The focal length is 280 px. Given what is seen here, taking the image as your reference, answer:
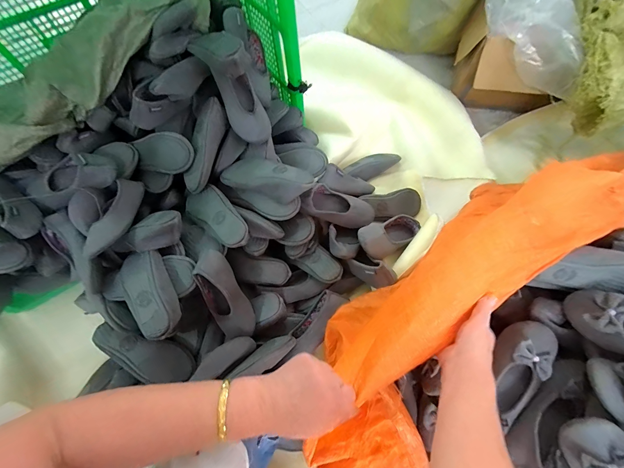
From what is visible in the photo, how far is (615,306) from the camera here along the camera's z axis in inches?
19.42

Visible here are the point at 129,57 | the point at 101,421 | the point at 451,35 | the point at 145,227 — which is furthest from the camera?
the point at 451,35

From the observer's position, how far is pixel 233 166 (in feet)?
2.394

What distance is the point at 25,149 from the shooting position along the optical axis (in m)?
0.647

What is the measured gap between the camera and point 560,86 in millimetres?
820

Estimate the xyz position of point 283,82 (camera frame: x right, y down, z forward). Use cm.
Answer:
(-8.6, -46.5, 86.7)

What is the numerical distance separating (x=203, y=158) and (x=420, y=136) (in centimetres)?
72.0

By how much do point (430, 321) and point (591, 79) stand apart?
0.869 m

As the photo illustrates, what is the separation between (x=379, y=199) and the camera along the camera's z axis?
845 mm

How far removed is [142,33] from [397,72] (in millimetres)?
823

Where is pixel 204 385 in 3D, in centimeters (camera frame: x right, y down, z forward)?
(-12.4, 17.4, 32.5)

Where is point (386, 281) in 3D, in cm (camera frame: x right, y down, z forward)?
(18.3, 11.6, 69.1)

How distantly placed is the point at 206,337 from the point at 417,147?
2.923 ft

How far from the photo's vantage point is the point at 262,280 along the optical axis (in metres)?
0.739

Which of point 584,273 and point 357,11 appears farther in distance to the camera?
point 357,11

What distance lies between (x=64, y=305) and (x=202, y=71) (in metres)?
0.830

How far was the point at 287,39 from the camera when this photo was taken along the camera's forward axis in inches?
26.85

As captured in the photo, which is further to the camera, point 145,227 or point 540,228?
point 145,227

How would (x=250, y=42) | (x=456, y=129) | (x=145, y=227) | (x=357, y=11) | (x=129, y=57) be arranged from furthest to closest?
1. (x=357, y=11)
2. (x=456, y=129)
3. (x=250, y=42)
4. (x=129, y=57)
5. (x=145, y=227)

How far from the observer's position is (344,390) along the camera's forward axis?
0.343 meters

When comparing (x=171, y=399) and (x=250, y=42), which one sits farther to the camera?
(x=250, y=42)

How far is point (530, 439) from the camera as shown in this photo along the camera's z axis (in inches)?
20.04

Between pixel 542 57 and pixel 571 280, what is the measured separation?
68.3 centimetres
